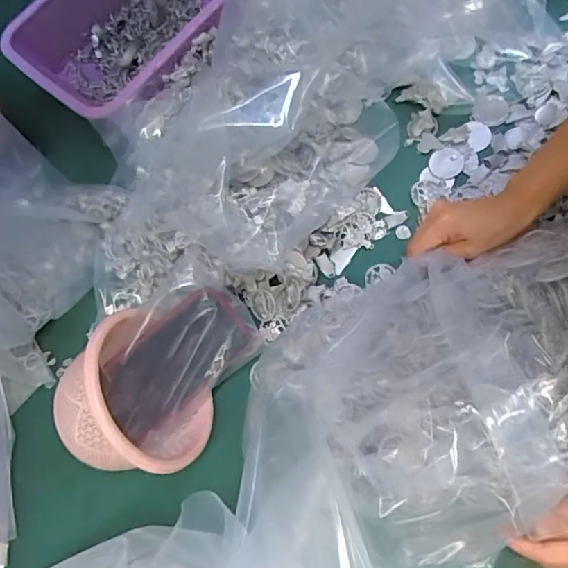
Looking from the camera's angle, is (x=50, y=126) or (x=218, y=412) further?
(x=50, y=126)

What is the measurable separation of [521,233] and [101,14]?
627mm

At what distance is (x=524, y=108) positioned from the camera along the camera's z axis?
22.51 inches

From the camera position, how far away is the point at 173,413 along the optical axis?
1.703 ft

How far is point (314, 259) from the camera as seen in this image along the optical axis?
22.30 inches

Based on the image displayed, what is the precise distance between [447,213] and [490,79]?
242mm

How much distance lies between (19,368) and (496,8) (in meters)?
0.689

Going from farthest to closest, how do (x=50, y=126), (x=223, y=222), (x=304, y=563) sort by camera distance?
(x=50, y=126) > (x=223, y=222) > (x=304, y=563)

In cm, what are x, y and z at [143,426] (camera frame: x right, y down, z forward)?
(-13.5, 13.6, 50.9)

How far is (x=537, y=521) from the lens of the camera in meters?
0.385

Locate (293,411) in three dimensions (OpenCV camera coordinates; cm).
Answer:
(1.0, 12.5, 51.8)

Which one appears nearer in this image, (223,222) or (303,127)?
(223,222)

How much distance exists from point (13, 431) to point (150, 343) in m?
0.196

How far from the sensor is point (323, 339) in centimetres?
52.8

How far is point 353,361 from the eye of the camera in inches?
18.42

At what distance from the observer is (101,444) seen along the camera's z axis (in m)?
0.444

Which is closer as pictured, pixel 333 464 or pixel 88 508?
pixel 333 464

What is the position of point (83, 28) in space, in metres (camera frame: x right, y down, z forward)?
(-0.282, -0.359, 0.706)

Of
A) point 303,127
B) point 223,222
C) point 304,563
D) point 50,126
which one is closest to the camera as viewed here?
point 304,563

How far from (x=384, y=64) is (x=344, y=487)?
0.471 m

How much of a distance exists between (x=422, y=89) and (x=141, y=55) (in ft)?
1.229

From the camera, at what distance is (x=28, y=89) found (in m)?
0.651

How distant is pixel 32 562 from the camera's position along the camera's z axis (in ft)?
1.757
